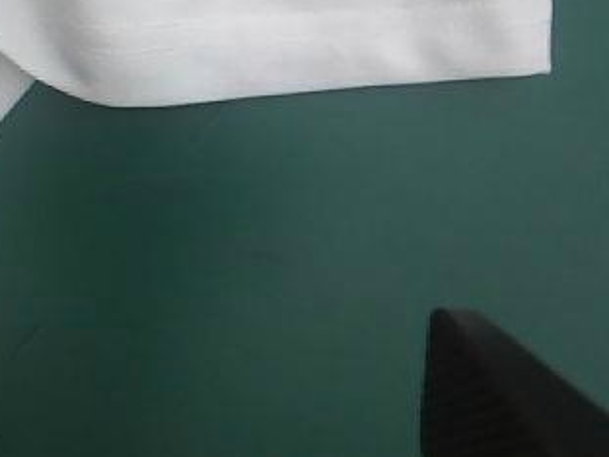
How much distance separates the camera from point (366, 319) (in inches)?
11.07

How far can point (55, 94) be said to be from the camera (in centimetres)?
25.3

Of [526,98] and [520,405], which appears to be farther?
[526,98]

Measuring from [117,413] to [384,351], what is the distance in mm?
77

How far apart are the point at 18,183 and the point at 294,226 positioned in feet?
0.255

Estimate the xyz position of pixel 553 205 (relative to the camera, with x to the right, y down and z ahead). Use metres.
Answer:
(0.070, -0.007, 0.285)

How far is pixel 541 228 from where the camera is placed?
286 mm

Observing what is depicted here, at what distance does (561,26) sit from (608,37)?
0.045ft

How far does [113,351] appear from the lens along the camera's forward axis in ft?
0.883

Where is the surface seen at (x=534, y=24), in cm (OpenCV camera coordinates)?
(6.3, -5.6, 27.0)

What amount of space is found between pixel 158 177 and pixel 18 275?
4.7cm

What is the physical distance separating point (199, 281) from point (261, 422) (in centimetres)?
4.5

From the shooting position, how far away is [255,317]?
27.5 centimetres

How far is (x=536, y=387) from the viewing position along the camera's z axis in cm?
10.2

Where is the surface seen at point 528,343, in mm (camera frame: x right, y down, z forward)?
(63, 32, 291)

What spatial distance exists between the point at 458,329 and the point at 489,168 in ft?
0.562

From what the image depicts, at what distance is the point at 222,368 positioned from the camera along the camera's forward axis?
0.276m

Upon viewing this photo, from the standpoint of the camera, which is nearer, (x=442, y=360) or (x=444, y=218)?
(x=442, y=360)

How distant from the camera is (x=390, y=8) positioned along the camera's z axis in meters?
0.254

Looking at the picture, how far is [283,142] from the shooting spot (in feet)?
0.879

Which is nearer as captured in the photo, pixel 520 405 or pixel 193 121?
pixel 520 405
